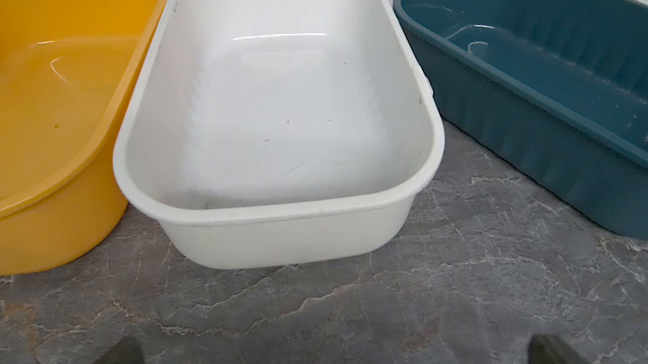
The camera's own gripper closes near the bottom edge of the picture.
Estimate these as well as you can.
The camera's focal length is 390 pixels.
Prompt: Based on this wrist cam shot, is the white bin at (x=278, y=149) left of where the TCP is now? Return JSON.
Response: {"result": true}

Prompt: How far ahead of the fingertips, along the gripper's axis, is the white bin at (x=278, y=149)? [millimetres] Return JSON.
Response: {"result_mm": 183}

